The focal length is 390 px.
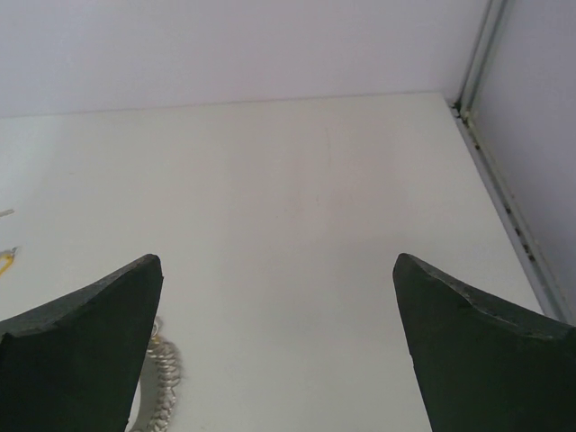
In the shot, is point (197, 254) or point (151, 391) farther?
point (197, 254)

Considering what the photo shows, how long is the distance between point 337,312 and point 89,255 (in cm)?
34.2

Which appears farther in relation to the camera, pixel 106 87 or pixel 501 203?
pixel 106 87

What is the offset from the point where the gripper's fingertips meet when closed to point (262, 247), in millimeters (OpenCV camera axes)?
(-30, 24, 367)

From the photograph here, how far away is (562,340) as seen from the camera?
0.07 metres

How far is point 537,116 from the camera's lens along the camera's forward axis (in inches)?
20.89

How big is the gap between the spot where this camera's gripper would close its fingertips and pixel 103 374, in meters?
0.07

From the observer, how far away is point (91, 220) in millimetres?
564

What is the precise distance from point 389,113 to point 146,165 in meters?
0.43

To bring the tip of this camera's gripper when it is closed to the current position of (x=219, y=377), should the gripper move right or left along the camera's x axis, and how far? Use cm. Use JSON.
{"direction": "left", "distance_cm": 6.9}

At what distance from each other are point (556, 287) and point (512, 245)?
0.07m

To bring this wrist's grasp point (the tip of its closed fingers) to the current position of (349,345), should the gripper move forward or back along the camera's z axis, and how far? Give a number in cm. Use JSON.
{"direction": "forward", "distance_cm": 27.7}

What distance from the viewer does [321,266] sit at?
492mm

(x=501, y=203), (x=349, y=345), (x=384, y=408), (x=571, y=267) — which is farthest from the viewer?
(x=501, y=203)

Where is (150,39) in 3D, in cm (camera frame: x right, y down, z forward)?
(-23.1, -29.8, 64.4)

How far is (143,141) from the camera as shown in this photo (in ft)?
2.22

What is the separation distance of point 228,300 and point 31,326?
0.40 meters

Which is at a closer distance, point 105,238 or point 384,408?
point 384,408

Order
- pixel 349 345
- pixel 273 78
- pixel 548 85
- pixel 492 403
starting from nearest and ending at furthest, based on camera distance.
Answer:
pixel 492 403 → pixel 349 345 → pixel 548 85 → pixel 273 78

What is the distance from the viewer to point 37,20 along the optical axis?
618 mm

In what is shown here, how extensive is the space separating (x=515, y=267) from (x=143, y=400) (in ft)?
1.49

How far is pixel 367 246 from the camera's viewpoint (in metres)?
0.51

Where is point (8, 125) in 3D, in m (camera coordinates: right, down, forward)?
(-0.544, -0.176, 0.737)

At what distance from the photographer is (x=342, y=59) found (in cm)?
67.6

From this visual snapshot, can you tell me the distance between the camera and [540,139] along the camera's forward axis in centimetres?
52.6

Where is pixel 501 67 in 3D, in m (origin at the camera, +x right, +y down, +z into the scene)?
(0.337, -0.235, 0.612)

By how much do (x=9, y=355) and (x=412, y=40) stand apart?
2.348 ft
